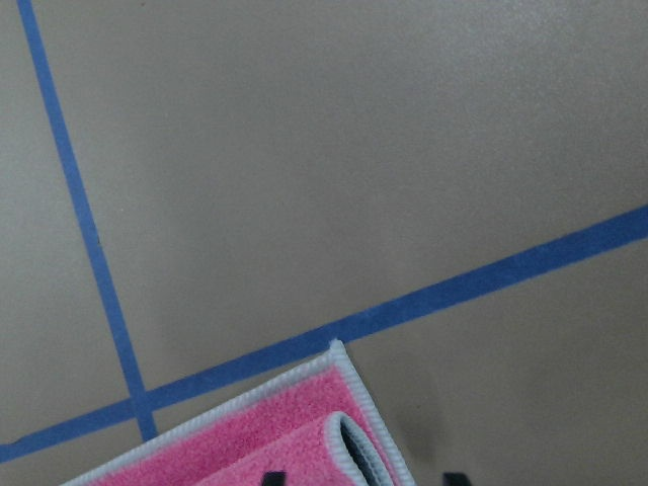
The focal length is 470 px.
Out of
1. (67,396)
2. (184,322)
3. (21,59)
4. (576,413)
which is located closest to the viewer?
(576,413)

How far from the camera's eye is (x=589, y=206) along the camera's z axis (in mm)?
163

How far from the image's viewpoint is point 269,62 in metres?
0.212

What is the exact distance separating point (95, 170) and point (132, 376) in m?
0.109

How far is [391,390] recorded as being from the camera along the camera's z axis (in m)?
0.186

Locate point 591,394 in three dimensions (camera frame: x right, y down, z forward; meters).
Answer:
(0.092, 0.053, 0.161)

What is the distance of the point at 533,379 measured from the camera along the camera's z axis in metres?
0.168

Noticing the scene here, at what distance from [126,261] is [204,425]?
9.0 centimetres

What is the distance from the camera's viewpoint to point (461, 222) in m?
0.179

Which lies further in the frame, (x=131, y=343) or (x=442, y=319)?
(x=131, y=343)

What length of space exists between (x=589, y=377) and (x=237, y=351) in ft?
0.462

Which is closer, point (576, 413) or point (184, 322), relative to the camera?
point (576, 413)

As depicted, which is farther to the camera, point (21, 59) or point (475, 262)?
point (21, 59)

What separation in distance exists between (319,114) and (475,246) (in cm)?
8.6

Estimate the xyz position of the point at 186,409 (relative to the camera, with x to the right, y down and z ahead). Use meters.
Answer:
(-0.065, 0.079, 0.220)

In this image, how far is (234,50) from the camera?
21.9 cm

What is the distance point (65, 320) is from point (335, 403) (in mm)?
157

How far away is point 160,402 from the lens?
0.226 m

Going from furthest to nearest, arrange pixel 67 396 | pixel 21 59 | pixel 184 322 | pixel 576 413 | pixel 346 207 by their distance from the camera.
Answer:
1. pixel 21 59
2. pixel 67 396
3. pixel 184 322
4. pixel 346 207
5. pixel 576 413

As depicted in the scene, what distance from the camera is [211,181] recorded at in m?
0.221

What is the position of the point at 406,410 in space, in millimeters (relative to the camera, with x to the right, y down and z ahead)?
(32, 67, 184)

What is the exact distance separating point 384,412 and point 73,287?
17.6 centimetres

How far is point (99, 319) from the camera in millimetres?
242
